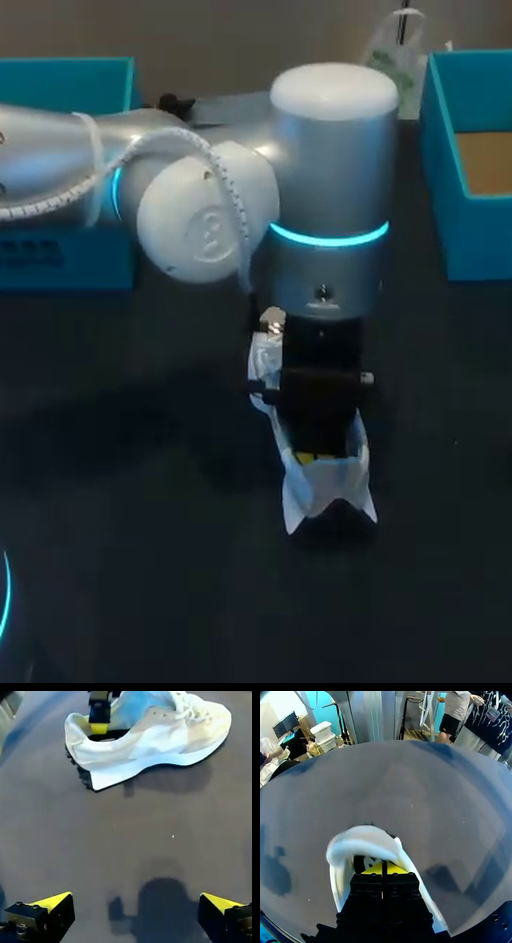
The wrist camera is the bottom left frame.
Along the camera's viewing axis, pixel (141, 753) is 233 mm out.
Between pixel (178, 806) and the white shoe @ (150, 733), the one lying at greater depth is pixel (178, 806).
Looking through the camera, pixel (154, 847) is about 241 mm away.
From the camera's viewpoint, the farther of pixel (136, 766) and pixel (206, 864) is pixel (136, 766).
Seen from the camera, pixel (213, 891) lies at a depth of 204 mm.
